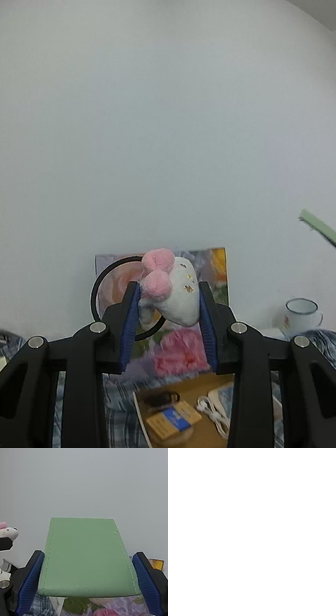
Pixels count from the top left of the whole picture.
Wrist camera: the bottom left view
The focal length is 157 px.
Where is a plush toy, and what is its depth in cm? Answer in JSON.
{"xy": [6, 532], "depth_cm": 21.2}
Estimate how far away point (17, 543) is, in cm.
79.6
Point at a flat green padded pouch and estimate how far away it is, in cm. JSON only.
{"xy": [88, 559], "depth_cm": 11.6}
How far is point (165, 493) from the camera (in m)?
0.46
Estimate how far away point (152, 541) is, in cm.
46.3
